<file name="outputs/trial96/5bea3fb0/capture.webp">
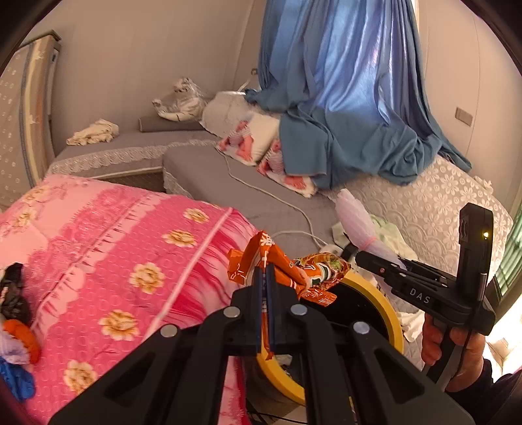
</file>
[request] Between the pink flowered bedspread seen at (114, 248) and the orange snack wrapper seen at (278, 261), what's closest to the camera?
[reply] the orange snack wrapper
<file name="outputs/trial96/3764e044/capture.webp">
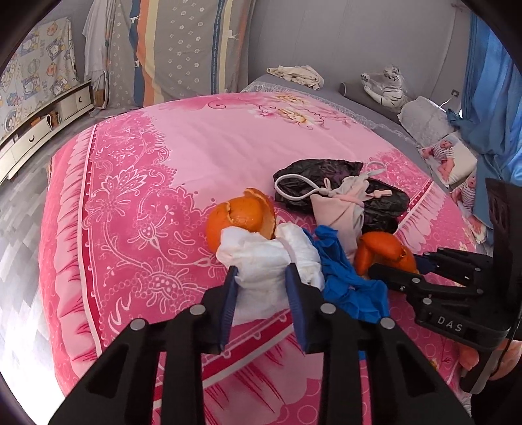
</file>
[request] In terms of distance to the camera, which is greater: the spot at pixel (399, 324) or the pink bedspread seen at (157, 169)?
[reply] the pink bedspread seen at (157, 169)
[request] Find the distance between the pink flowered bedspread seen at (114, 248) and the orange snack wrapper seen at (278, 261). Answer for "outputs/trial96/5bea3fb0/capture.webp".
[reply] 0.27 meters
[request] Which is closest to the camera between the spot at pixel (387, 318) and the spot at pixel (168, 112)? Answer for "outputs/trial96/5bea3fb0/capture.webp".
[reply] the spot at pixel (387, 318)
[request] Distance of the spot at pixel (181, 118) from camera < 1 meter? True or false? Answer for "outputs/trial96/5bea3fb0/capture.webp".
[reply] false
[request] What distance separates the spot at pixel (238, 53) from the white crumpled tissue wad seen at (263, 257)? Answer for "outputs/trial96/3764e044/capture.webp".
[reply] 1.91 meters
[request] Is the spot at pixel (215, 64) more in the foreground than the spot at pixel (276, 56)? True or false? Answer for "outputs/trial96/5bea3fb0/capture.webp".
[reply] false
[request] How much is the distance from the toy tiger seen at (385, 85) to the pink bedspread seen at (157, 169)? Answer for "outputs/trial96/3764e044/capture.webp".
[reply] 2.33 meters
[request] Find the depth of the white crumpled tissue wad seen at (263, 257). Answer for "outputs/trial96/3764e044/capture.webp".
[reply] 0.12 meters
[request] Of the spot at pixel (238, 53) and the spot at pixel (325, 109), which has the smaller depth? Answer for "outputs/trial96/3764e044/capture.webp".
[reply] the spot at pixel (325, 109)
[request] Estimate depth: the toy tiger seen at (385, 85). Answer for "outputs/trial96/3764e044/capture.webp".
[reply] 1.44 meters
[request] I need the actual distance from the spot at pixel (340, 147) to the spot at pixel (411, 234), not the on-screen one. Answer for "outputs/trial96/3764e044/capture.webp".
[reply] 0.20 meters
